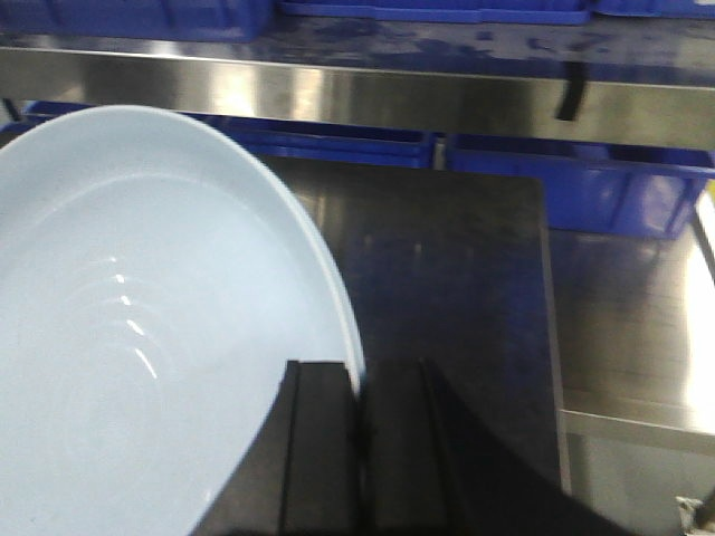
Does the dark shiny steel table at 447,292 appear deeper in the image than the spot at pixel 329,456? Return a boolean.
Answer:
True
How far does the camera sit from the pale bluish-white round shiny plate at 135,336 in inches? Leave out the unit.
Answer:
6.7
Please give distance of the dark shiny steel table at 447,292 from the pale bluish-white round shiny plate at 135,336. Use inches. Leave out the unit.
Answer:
12.0
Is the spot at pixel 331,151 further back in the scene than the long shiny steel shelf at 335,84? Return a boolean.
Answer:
True
